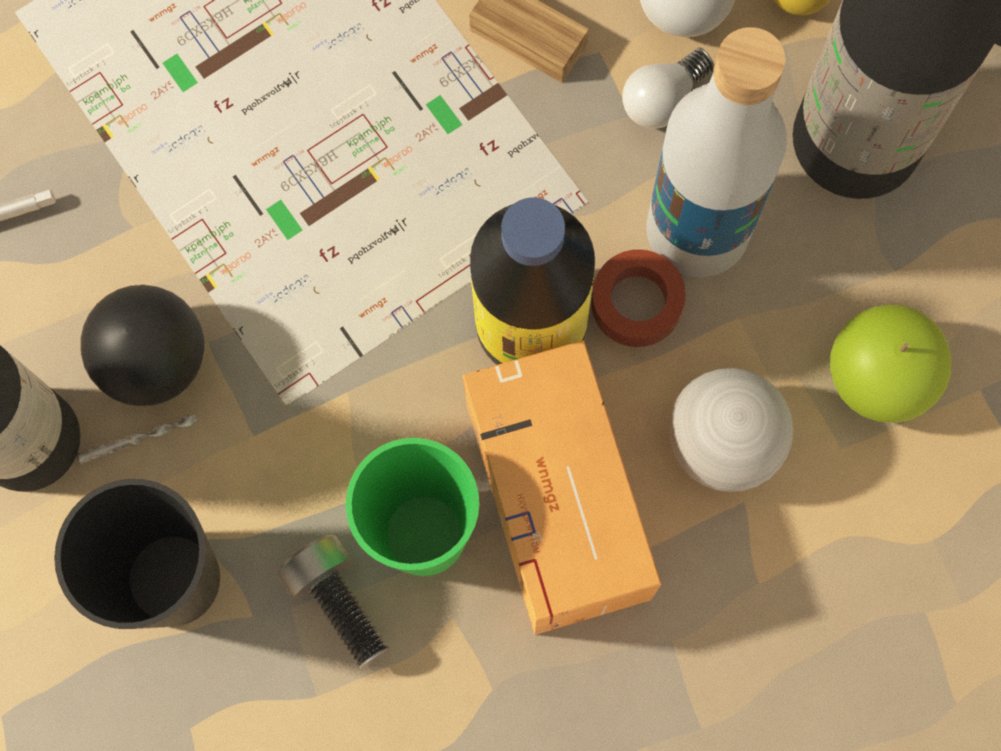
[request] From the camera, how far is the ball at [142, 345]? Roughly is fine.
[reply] About 89 centimeters.
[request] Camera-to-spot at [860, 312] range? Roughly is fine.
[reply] About 96 centimeters.
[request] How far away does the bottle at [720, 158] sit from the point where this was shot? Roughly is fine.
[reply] About 81 centimeters.
